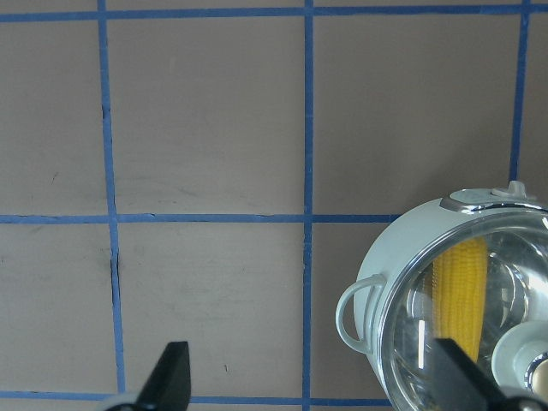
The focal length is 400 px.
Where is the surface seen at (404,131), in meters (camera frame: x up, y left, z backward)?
(0.086, -0.148, -0.464)

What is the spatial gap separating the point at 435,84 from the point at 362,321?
0.280 meters

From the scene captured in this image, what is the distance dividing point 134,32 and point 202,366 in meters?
0.417

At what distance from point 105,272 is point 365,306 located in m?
0.321

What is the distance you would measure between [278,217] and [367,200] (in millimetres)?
109

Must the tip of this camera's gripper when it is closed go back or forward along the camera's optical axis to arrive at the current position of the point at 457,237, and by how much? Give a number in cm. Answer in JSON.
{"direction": "forward", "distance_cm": 18.4}

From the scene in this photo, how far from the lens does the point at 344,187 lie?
474 mm

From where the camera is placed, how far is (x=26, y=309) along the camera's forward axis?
507 mm

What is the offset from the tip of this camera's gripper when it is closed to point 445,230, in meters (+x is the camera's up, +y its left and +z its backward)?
(0.036, -0.134, -0.184)

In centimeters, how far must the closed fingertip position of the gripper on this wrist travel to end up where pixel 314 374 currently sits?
37.7

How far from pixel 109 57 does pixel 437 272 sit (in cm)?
44.0

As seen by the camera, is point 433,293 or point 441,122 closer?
point 433,293

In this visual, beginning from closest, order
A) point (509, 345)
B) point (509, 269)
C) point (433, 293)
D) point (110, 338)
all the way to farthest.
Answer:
point (509, 345)
point (433, 293)
point (509, 269)
point (110, 338)

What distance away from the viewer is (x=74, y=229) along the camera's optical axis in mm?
493

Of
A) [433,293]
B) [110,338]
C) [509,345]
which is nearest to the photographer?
[509,345]

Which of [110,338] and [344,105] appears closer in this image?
[344,105]

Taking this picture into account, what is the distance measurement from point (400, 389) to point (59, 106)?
1.596 feet

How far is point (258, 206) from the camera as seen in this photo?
18.92 inches

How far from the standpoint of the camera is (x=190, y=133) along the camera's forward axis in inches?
18.64

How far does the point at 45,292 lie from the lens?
50.4 centimetres

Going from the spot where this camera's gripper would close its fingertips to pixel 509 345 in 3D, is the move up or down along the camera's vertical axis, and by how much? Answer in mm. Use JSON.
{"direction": "down", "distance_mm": 55}

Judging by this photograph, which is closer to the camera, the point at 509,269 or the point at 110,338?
the point at 509,269

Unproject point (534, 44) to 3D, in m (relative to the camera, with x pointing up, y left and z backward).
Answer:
(0.182, -0.292, -0.447)

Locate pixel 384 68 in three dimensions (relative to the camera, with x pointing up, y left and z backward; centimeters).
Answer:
(15.7, -12.3, -45.7)

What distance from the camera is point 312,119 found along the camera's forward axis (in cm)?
46.6

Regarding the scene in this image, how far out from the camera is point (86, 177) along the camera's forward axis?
48.5 centimetres

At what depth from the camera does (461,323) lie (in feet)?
1.279
